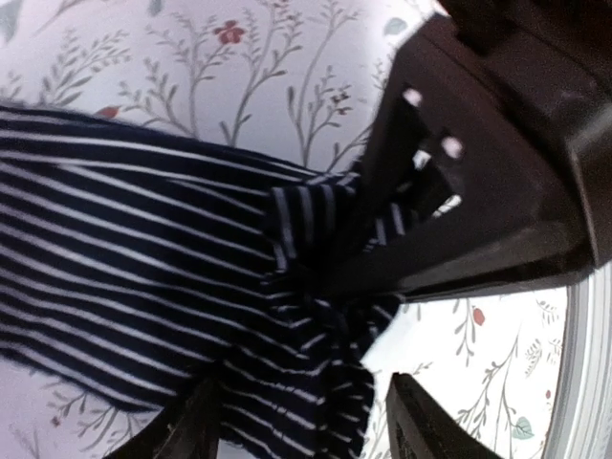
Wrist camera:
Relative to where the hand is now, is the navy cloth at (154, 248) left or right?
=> left
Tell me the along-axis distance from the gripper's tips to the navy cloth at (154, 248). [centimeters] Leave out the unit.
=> 2.1
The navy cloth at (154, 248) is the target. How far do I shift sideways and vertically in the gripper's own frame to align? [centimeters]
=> left by 4.7; up by 3.9
